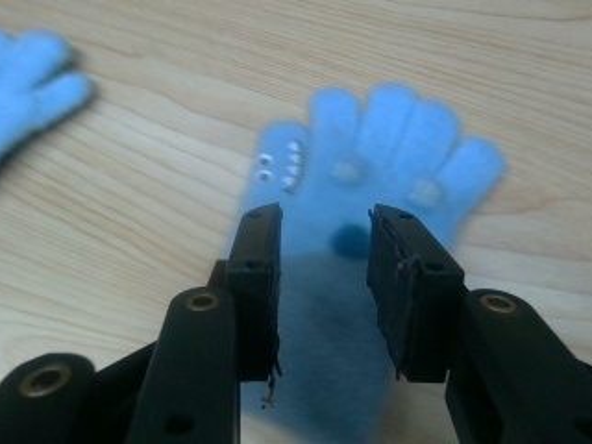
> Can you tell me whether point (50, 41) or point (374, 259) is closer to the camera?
point (374, 259)
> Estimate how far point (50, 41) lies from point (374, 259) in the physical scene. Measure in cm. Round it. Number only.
18
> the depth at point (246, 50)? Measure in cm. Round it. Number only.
18
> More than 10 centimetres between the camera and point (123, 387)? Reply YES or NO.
NO.
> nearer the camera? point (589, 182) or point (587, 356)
point (587, 356)
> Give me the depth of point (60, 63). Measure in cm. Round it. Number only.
18
